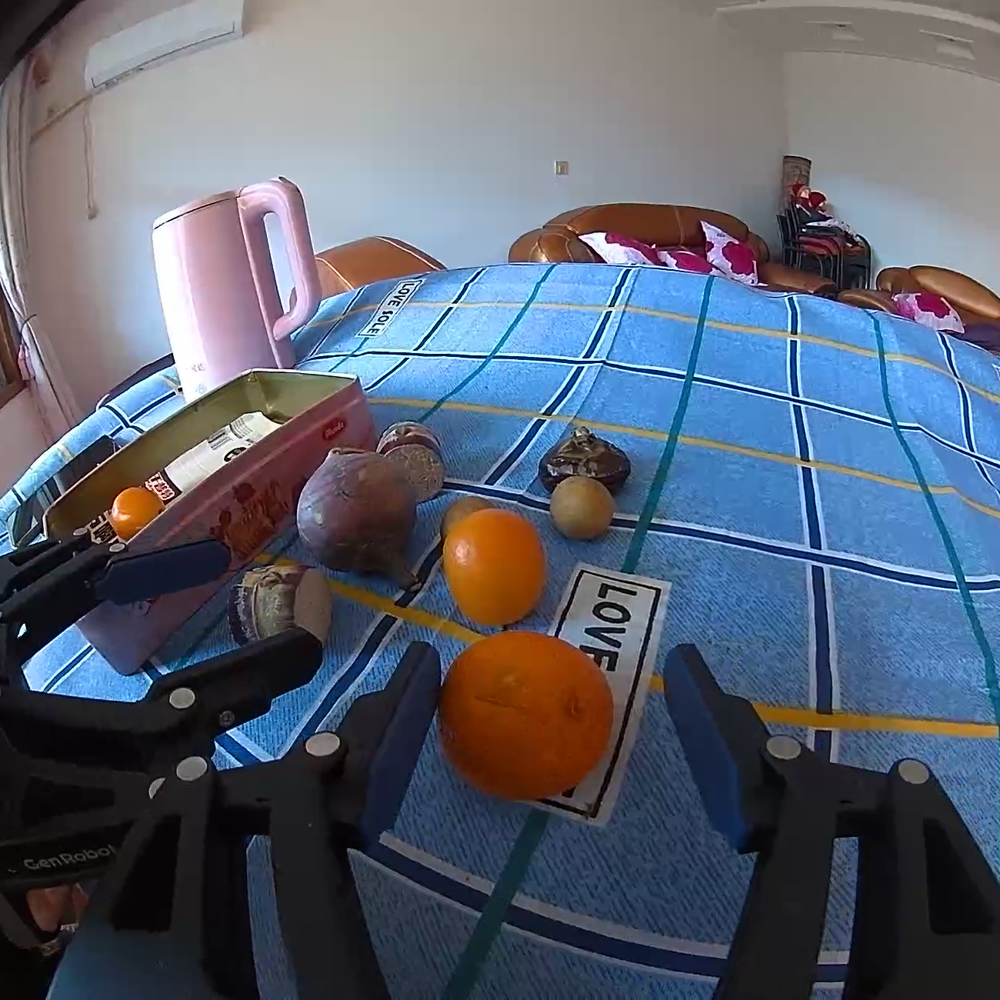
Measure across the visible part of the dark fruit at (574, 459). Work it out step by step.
True size ≈ 4.1 cm
Endpoints: (540, 460), (629, 459)
Size in the image = √((629 − 540)² + (460 − 459)²) = 89 px
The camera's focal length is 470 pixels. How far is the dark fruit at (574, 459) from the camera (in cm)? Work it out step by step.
Distance from the camera = focal length × true size ÷ size in the image = 470 × 4.1 ÷ 89 = 21.7 cm
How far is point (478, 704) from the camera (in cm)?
10.5
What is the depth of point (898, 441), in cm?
24.4
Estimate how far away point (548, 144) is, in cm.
201.5
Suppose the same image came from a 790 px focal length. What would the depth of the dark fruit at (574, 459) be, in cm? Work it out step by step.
Distance from the camera = focal length × true size ÷ size in the image = 790 × 4.1 ÷ 89 = 36.4 cm
